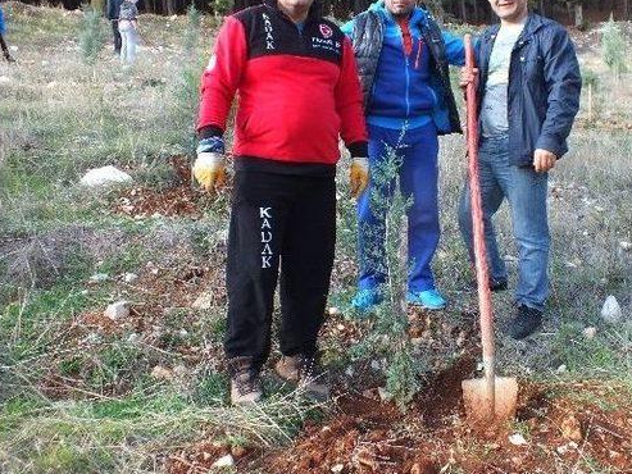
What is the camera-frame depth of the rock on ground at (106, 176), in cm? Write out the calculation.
Edges: (79, 182), (131, 176)
Real size parallel to the image plane ≈ 38.7 cm
Size in the image = √((131 - 79)² + (182 - 176)²) = 52 px
Focal length ≈ 680 px
Depth = focal length · real size / size in the image = 680 · 38.7 / 52 = 506.1 cm
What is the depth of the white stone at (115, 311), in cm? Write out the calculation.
Edges: (103, 312), (130, 312)
Real size parallel to the image plane ≈ 12.4 cm
Size in the image = 130 - 103 = 27 px
Depth = focal length · real size / size in the image = 680 · 12.4 / 27 = 312.3 cm
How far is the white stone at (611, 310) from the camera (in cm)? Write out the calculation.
Edges: (611, 295), (611, 322)
Real size parallel to the image plane ≈ 14.5 cm
Size in the image = 322 - 295 = 27 px
Depth = focal length · real size / size in the image = 680 · 14.5 / 27 = 365.2 cm
